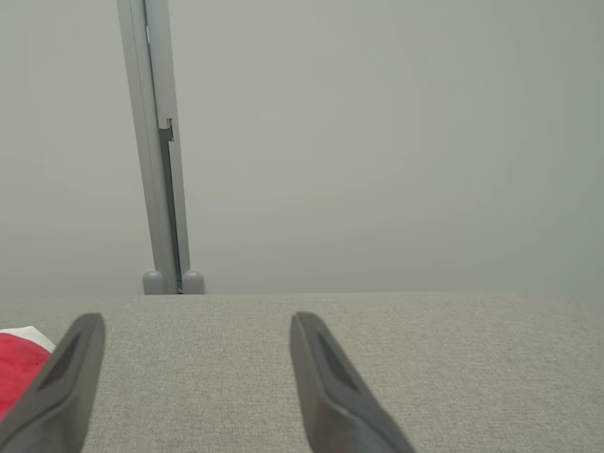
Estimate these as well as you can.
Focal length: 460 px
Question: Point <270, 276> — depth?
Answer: 83.1 cm

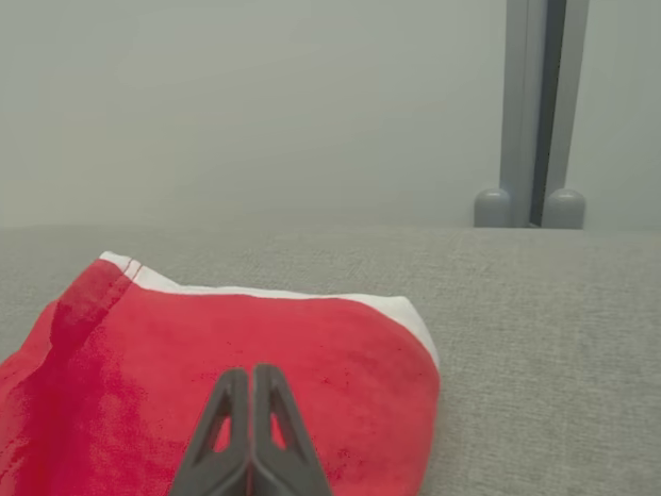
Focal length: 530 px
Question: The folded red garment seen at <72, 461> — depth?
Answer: 14.5 cm

